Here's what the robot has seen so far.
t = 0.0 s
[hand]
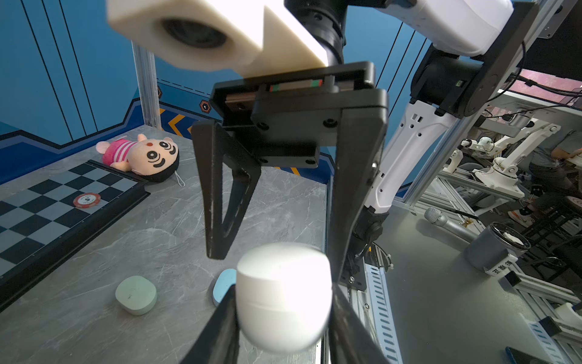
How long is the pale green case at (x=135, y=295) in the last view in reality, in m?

0.064

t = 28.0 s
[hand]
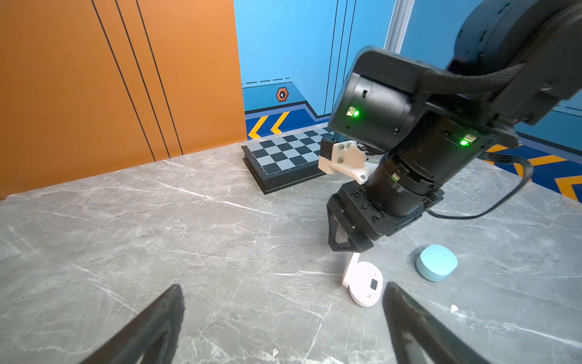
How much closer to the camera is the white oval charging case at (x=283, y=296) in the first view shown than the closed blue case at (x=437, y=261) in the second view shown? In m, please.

0.234

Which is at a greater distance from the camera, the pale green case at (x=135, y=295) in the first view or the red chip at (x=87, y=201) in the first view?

red chip

